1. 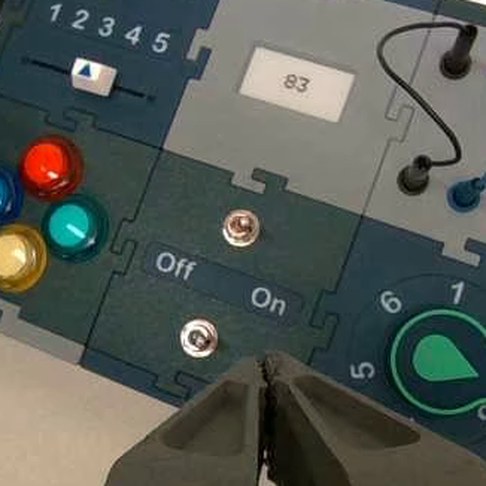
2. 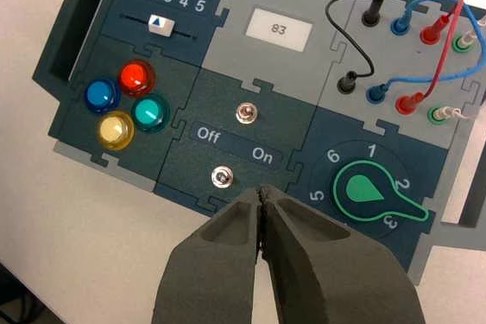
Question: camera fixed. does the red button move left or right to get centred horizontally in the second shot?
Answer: right

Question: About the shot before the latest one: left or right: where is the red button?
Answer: left

